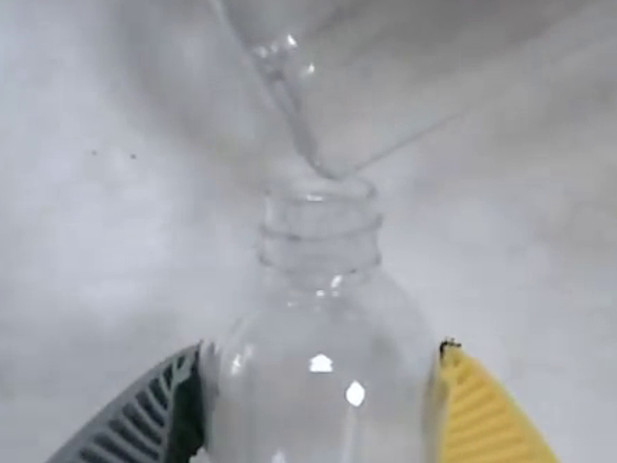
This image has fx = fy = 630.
- depth at point (509,32) (centimeters): 12.2
- estimated 3D distance, point (180,462) to point (213,23) (centimeters): 8.3
- point (213,23) range from camera (centimeters): 12.7
- point (385,103) to point (368,371) straight line (centimeters): 5.3
- point (368,371) camera range (centimeters): 12.3
- d_depth(point (194,214), point (180,462)) (centimeters): 3.8
- sensor-to-point (472,296) distance (centimeters): 13.6
- point (385,103) range from camera (centimeters): 12.8
